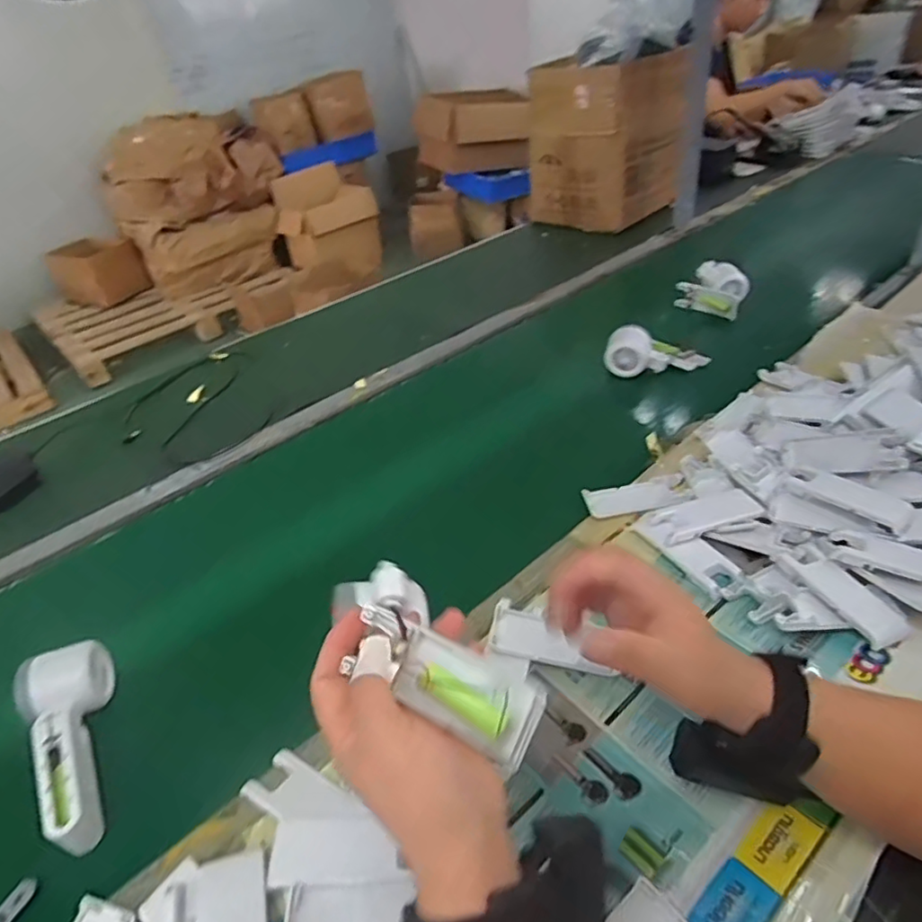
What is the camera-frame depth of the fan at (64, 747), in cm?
47.8
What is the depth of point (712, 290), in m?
0.93
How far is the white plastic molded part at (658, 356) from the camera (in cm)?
83.8
